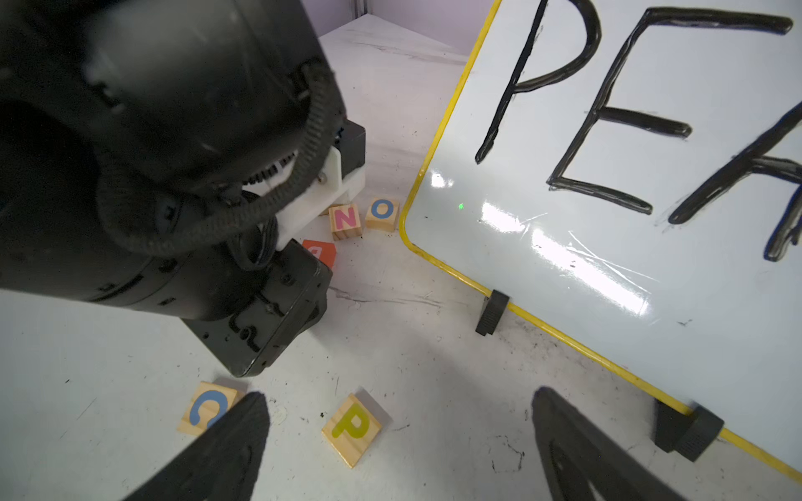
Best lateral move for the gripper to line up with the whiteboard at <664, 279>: right.
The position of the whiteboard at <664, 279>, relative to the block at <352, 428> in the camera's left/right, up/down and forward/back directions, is 21.0 cm to the right, 9.4 cm up and 0.0 cm back.
